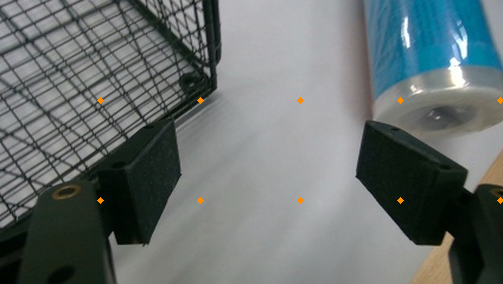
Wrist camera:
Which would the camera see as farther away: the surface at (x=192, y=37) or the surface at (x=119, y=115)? The surface at (x=192, y=37).
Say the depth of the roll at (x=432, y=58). 0.123m.
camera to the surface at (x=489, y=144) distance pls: 0.168m.
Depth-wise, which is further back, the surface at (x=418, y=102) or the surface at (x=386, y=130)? The surface at (x=418, y=102).
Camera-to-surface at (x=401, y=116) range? 0.136m.
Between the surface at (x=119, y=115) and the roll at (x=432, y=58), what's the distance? 0.170m.
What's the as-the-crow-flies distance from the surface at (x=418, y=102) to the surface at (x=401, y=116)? 0.013m.
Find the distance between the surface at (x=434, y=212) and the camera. 0.072m.
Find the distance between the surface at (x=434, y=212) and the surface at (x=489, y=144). 0.144m.
